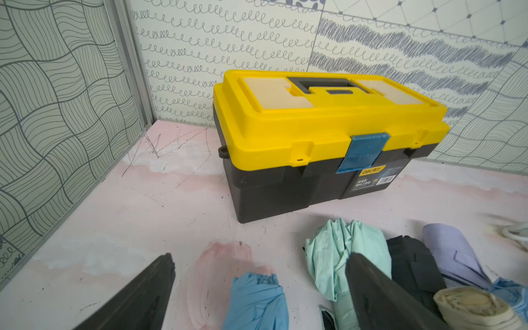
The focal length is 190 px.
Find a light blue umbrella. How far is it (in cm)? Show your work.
Position in the image: (257, 300)
Edges: (230, 301), (286, 301)
Apparent span = 286 - 230 = 56 px
Actual span ~ 5.8 cm
Distance = focal length * actual span / apparent span = 190 * 5.8 / 56 = 19.7 cm
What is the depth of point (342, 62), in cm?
41.1
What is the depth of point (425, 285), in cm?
22.2
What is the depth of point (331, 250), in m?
0.234
